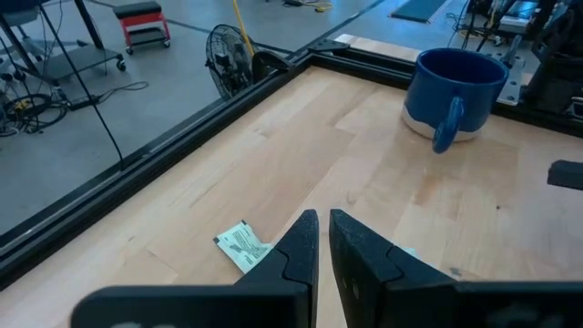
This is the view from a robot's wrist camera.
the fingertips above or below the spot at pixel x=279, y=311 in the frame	above
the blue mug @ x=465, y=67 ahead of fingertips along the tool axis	0.312 meters
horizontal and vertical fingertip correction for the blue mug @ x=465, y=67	0.215 meters to the right / 0.046 meters up
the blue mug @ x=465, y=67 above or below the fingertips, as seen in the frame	above
